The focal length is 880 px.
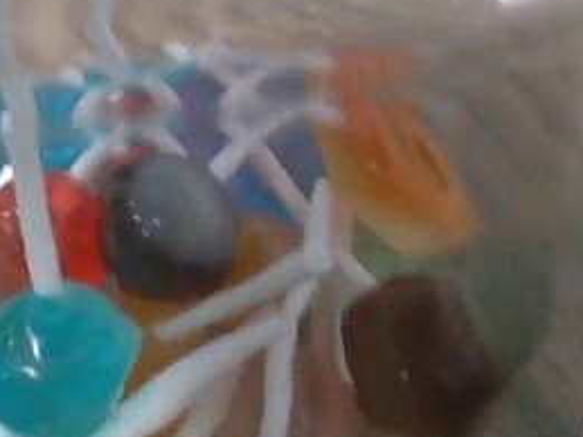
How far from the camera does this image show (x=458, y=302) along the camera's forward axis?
0.118 meters

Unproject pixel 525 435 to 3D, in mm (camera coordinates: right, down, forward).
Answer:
(27, 25, 111)

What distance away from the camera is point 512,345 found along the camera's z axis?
11.8 cm

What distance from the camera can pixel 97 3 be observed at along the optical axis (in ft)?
0.463

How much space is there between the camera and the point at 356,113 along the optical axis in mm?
132

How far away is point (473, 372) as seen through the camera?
115 millimetres

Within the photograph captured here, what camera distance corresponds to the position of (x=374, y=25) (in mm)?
146

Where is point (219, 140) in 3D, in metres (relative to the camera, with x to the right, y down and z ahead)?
(-0.010, -0.011, 0.123)

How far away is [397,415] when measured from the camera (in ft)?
0.354

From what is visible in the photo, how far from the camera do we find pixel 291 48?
13.9cm

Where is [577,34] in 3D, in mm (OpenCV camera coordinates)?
(47, -31, 154)

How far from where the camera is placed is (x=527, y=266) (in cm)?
12.5
